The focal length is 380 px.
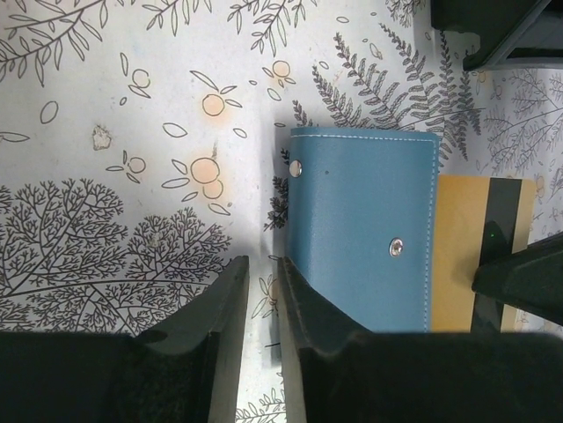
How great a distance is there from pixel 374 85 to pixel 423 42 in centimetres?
4.2

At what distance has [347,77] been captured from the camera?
0.171 metres

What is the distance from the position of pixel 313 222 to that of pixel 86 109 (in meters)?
0.087

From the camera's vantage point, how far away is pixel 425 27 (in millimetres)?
195

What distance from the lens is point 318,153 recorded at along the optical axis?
14.3cm

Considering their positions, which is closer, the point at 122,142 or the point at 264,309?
the point at 122,142

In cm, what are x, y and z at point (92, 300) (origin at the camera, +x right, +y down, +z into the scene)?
(-6.2, 2.9, 12.2)

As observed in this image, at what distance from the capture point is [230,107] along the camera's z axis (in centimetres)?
14.2

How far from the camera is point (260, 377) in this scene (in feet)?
0.530

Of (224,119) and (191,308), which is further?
(224,119)

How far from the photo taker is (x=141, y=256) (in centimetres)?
12.9

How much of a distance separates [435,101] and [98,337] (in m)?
0.211

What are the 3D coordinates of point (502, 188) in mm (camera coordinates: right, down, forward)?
(99, -10, 173)

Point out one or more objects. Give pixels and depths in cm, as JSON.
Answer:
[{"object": "credit card", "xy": [456, 256], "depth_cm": 18.0}]

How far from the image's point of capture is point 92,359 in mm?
31

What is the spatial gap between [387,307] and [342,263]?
0.114ft

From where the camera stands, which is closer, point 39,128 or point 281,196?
point 39,128

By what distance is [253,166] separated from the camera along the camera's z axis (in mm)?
150
